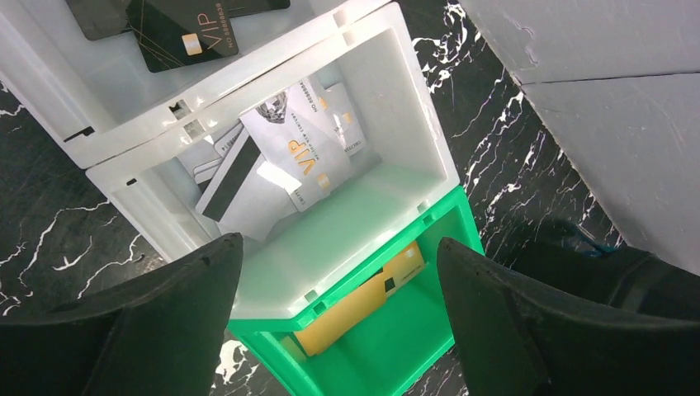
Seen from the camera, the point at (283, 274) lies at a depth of 0.225 m.
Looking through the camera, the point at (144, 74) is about 0.208 m away.
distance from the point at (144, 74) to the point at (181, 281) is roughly 0.165 m
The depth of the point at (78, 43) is 0.190 m.
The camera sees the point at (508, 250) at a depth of 0.410 m.
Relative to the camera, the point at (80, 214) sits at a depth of 0.212 m.
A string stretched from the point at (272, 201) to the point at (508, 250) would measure 0.291 m.
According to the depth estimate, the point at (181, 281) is 0.095 m from the camera.
